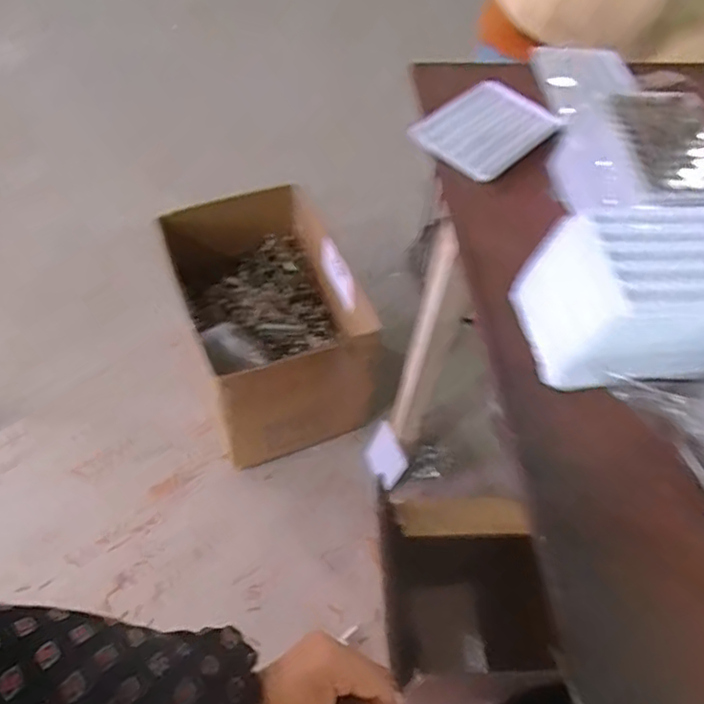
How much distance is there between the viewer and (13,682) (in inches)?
13.19

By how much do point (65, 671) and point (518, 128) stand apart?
1.917ft

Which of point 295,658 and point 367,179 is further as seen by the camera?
point 367,179

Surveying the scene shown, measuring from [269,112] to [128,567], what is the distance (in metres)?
1.38

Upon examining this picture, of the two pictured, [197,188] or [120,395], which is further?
[197,188]

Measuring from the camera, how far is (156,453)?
3.882ft

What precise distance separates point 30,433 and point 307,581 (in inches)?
23.90

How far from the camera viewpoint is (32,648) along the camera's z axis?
35.1 centimetres

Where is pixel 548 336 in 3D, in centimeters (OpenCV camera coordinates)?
(14.5, -1.1, 45.6)

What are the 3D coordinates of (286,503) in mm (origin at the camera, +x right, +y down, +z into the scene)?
(-120, 277, 1129)

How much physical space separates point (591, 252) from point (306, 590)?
845 mm

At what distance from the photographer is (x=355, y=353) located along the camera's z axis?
1.01 m

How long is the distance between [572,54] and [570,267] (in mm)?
379

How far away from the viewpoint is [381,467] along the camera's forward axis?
1.12 meters

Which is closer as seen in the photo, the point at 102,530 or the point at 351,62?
the point at 102,530

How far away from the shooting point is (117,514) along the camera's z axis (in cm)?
110.4

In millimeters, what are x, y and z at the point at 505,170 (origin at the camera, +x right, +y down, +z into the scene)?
(147, -173, 591)

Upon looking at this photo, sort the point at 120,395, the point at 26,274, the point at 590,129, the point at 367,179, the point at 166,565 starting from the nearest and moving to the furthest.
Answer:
the point at 590,129
the point at 166,565
the point at 120,395
the point at 26,274
the point at 367,179

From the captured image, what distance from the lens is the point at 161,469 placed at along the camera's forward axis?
1.16 meters

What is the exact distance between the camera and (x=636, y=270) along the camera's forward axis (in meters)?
0.39

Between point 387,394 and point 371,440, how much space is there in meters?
0.11

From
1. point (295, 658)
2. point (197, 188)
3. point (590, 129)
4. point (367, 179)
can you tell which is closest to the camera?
point (295, 658)

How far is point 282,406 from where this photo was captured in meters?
1.04
